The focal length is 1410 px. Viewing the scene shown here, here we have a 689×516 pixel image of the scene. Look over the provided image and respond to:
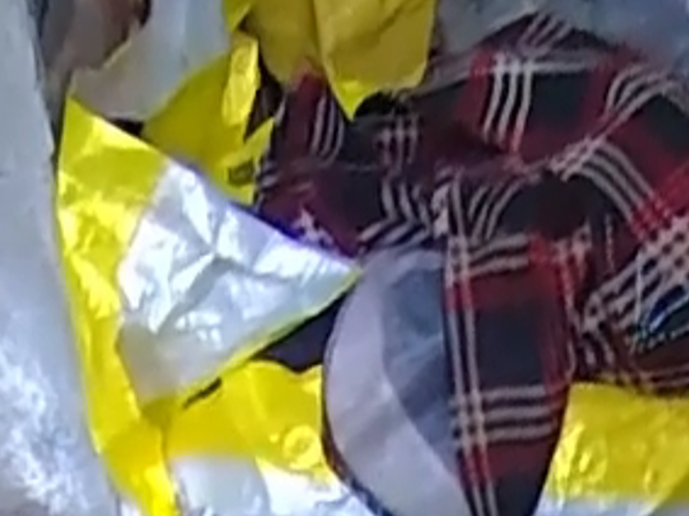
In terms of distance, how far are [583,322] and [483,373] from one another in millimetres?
48

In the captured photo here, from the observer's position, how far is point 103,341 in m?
0.555

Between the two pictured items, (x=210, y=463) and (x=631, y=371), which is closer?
(x=631, y=371)

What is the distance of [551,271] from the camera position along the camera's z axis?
559mm

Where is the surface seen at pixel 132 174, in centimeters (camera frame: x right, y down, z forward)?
(-8.1, -3.2, 54.7)

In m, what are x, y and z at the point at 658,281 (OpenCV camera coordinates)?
(0.125, 0.009, 0.553)

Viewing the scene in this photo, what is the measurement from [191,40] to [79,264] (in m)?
0.371

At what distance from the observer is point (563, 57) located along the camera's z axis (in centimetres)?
62.1

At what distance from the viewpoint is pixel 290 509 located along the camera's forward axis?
0.578 metres

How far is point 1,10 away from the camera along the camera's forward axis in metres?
0.524

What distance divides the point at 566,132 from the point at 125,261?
192mm

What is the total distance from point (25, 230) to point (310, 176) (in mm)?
128

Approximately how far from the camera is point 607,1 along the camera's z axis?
66.4 centimetres

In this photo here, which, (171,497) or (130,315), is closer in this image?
(130,315)

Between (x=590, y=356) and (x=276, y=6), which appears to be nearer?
(x=590, y=356)

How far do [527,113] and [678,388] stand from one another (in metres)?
0.138

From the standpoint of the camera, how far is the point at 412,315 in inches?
22.43

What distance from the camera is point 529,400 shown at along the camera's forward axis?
55.7cm

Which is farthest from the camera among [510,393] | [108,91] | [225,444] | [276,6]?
[276,6]

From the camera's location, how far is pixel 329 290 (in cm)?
58.3

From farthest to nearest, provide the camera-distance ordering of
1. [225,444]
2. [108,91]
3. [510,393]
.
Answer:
[108,91] > [225,444] > [510,393]

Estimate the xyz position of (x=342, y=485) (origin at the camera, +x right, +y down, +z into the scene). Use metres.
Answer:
(-0.001, 0.092, 0.568)

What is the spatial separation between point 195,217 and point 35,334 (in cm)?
8.6
